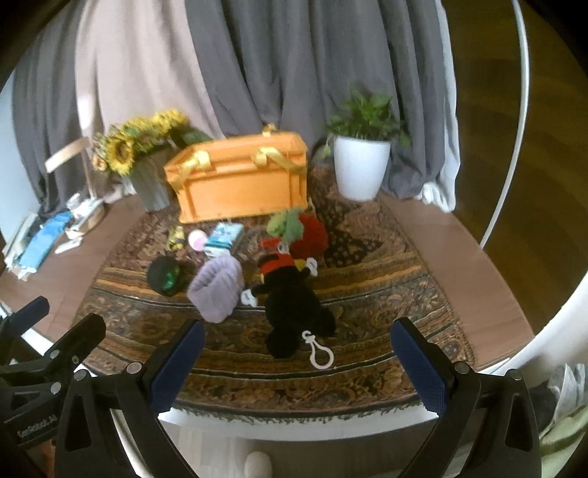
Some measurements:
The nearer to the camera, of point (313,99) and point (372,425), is point (372,425).
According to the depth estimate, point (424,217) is 48.2 cm from the camera.
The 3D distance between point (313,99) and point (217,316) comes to 55.2 cm.
